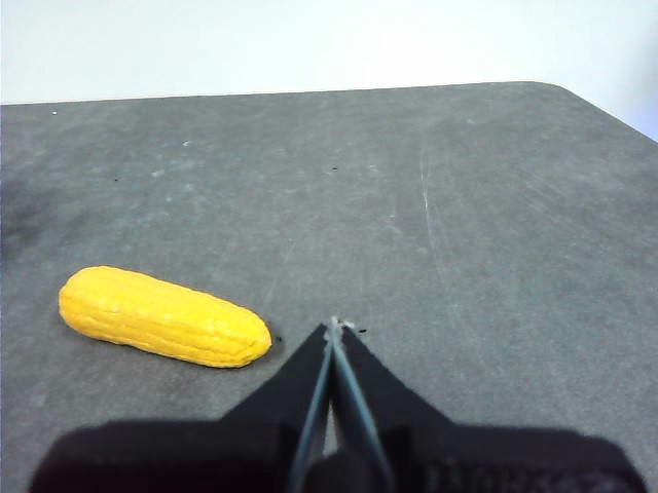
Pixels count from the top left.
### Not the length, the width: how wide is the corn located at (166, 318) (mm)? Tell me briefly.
Close to 42 mm.

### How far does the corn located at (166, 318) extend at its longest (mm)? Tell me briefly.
I'd say 133 mm.

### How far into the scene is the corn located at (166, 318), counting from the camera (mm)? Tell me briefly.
About 262 mm from the camera.

